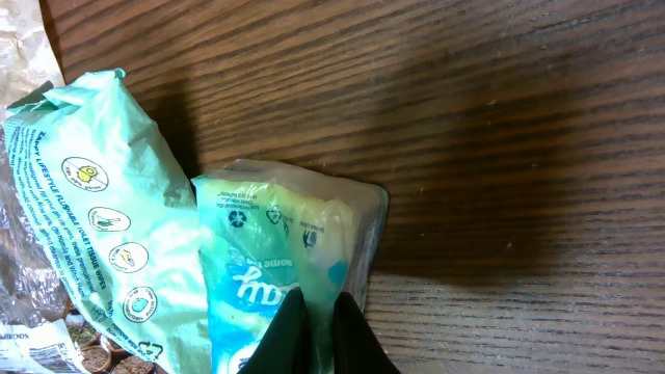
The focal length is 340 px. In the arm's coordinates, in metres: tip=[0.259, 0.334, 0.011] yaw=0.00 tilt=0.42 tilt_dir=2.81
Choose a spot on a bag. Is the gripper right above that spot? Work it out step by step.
Bag: pixel (292, 219)
Where the gripper would land: (328, 309)
Offset right in the picture ≈ -0.007 m
Offset up in the picture ≈ 0.029 m
Picture right, in the arm's axes = (cos(yaw), sin(yaw)) = (cos(0.00), sin(0.00)) = (1.000, 0.000)
Picture up, in the arm's axes = (-sin(yaw), cos(yaw)) = (0.000, 1.000)
Move = offset right × picture right + offset up × picture up = -0.007 × (1.000, 0.000) + 0.029 × (0.000, 1.000) = (-0.007, 0.029) m
Goal = tip + move = (0.259, 0.334) + (-0.007, 0.029) = (0.252, 0.363) m
Distance to move = √((-0.007)² + 0.029²) = 0.030 m
Lined up (within 0.02 m)? 0.030 ≥ 0.02, so no
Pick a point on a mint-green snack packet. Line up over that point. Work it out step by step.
Mint-green snack packet: pixel (105, 190)
Where the gripper would land: (328, 309)
Offset right in the picture ≈ -0.070 m
Offset up in the picture ≈ 0.029 m
Picture right, in the arm's axes = (cos(yaw), sin(yaw)) = (cos(0.00), sin(0.00)) = (1.000, 0.000)
Picture up, in the arm's axes = (-sin(yaw), cos(yaw)) = (0.000, 1.000)
Move = offset right × picture right + offset up × picture up = -0.070 × (1.000, 0.000) + 0.029 × (0.000, 1.000) = (-0.070, 0.029) m
Goal = tip + move = (0.259, 0.334) + (-0.070, 0.029) = (0.189, 0.363) m
Distance to move = √((-0.070)² + 0.029²) = 0.076 m
Lined up before the move (within 0.02 m)? 0.076 ≥ 0.02, so no
